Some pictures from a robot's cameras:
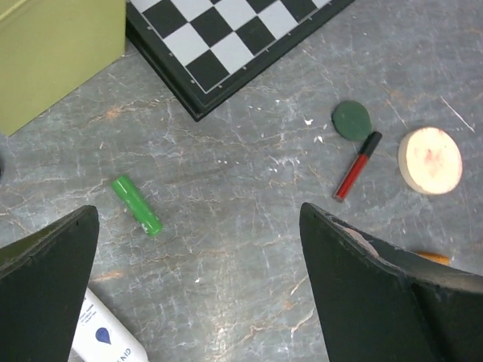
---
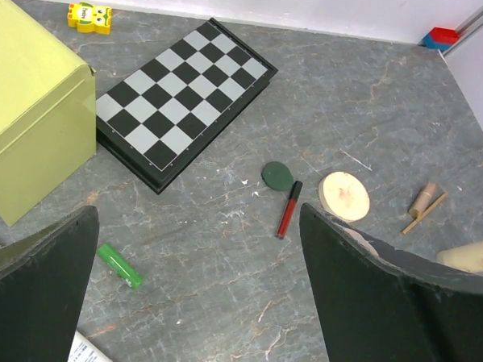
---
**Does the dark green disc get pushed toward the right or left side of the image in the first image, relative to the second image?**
Right

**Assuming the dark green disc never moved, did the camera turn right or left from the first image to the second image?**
Right

